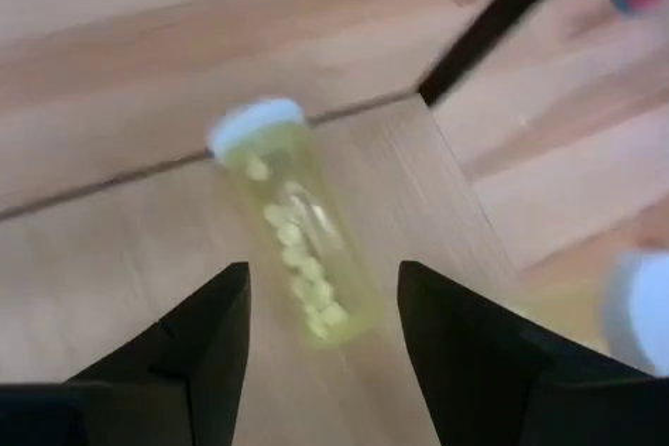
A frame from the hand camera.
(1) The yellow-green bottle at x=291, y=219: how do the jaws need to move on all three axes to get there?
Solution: Left by 1.0 cm / up by 0.9 cm / forward by 1.9 cm.
